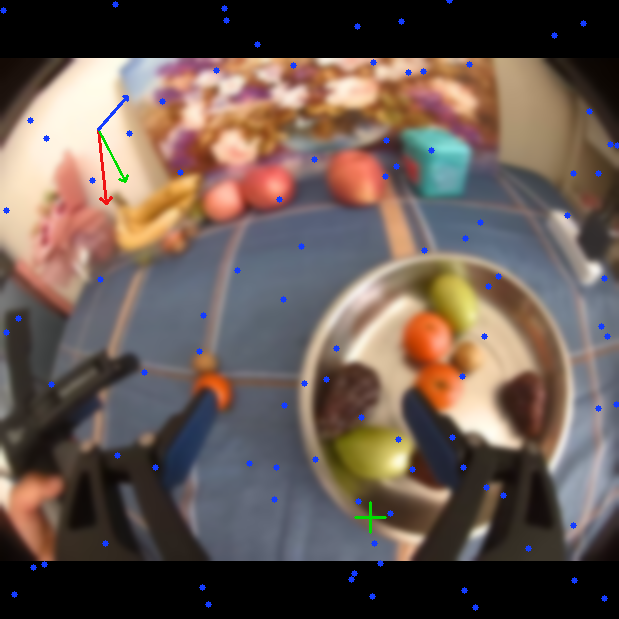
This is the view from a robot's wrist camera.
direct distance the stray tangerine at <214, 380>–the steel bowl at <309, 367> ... 8.9 cm
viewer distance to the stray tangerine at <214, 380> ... 19.3 cm
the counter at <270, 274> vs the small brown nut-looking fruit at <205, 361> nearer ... the small brown nut-looking fruit
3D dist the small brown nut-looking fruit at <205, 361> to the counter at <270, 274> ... 11.7 cm
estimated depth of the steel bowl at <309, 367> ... 17.0 cm
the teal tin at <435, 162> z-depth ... 20.7 cm
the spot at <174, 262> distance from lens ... 33.2 cm
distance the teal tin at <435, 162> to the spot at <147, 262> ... 48.2 cm
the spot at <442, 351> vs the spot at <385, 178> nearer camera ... the spot at <442, 351>
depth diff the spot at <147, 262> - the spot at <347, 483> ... 22.2 cm
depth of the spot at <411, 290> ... 19.7 cm
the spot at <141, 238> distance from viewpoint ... 30.5 cm
